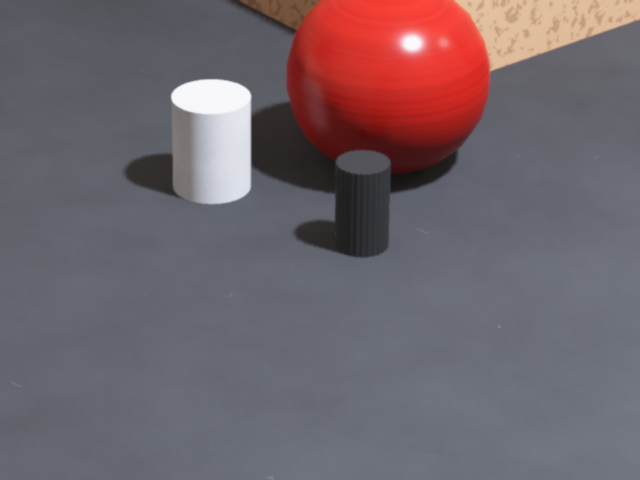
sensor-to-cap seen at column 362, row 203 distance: 0.87 meters
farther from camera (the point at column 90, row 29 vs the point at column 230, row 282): the point at column 90, row 29
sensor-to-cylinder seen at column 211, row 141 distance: 0.90 meters
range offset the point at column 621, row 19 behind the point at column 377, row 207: 0.17 meters
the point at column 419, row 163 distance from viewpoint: 0.91 meters
